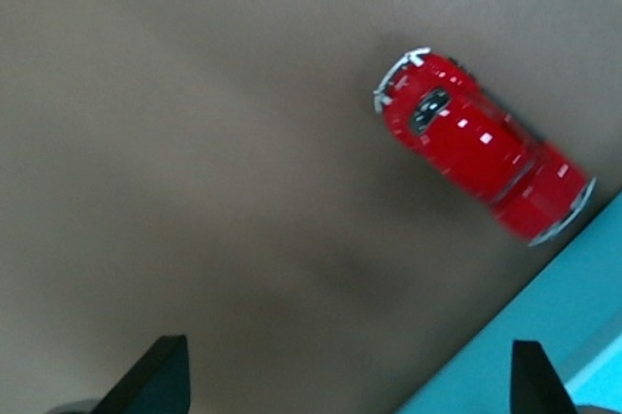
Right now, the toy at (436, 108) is 4.5 in from the gripper tips.
